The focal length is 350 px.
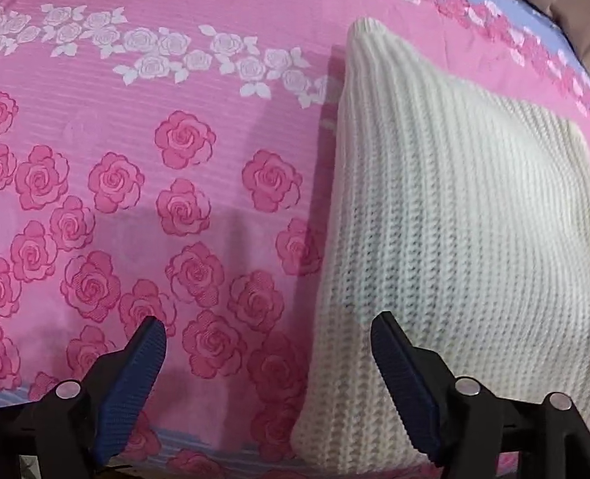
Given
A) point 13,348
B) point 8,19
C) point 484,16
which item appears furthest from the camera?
point 484,16

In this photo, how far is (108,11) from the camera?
0.665 ft

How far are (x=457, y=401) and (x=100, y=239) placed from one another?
0.563 ft

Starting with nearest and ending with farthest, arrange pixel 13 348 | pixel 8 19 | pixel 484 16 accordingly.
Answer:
pixel 13 348 < pixel 8 19 < pixel 484 16

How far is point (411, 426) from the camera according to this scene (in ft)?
0.26

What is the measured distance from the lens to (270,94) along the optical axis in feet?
0.72

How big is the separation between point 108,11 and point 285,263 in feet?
0.78

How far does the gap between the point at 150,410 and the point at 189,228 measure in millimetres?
97

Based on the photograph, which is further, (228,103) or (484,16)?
(484,16)

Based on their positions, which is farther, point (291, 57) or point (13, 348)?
point (291, 57)

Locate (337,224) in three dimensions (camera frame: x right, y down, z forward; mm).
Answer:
(20, -7, 168)

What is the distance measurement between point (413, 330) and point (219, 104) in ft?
0.56

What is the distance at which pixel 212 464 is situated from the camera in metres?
0.15

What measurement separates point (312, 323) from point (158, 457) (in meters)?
0.11

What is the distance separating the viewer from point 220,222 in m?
0.18

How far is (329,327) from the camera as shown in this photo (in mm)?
150

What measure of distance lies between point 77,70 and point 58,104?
30 mm

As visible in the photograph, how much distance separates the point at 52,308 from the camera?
0.14 m

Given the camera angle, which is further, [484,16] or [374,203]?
[484,16]

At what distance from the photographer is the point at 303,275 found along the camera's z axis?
0.625 feet

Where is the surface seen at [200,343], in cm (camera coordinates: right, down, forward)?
(-4.6, 5.2, 16.4)

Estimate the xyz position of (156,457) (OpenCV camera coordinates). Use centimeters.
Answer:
(-6.6, 11.0, 14.0)

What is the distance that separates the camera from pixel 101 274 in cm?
15.8
